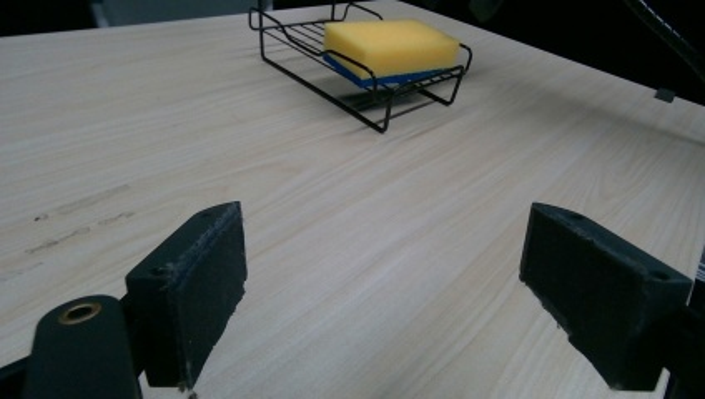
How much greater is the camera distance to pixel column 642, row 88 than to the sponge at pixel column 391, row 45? 19.4 cm
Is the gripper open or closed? It is open.
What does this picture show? A robot gripper's two dark jaws are over a light wood-grain table, with a yellow and blue sponge resting on a black wire rack farther back.
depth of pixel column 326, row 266 20.9 cm
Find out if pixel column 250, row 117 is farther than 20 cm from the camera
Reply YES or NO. YES
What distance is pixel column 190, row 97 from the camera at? 33.4 cm
